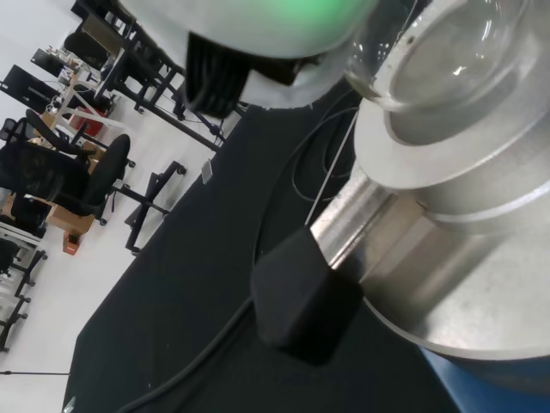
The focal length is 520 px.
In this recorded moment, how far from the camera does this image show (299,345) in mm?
149

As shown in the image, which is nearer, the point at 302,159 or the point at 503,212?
the point at 503,212

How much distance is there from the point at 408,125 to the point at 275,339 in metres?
0.073

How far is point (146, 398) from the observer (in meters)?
0.464

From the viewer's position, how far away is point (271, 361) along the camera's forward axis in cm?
35.2

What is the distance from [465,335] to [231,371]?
0.890ft

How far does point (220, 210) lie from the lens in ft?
1.820

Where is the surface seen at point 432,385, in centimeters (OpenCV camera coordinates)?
(7.2, 8.3, 24.6)

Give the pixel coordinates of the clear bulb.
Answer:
(447, 52)

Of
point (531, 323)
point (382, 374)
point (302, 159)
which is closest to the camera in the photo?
point (531, 323)

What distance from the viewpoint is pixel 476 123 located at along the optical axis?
133 millimetres

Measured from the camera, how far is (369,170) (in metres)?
0.154

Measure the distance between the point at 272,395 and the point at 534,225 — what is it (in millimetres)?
240

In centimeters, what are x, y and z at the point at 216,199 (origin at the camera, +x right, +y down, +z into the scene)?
(-6.7, -0.9, 57.8)

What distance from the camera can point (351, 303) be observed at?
157 millimetres

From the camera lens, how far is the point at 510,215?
0.135 meters

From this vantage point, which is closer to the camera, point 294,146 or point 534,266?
point 534,266

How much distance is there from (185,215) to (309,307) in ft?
1.642
